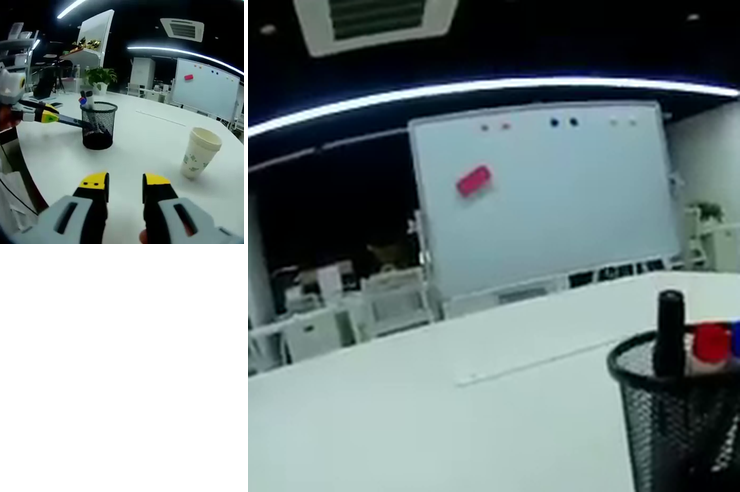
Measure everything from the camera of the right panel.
farther of the spot at pixel (x=514, y=189) and the pen holder located at (x=705, y=446): spot at pixel (x=514, y=189)
estimated depth of the spot at pixel (x=448, y=338) (m): 0.91
Distance (the spot at pixel (x=618, y=124), the pen holder located at (x=705, y=446)) (m): 1.51
the spot at pixel (x=497, y=81) depth value (m): 4.37
the spot at pixel (x=618, y=124) z distance from camera (m): 1.52
estimated depth of the spot at pixel (x=543, y=467) (m): 0.29
the spot at pixel (x=688, y=83) depth from viewpoint (m): 4.90
the spot at pixel (x=526, y=145) range from camera (m): 1.46
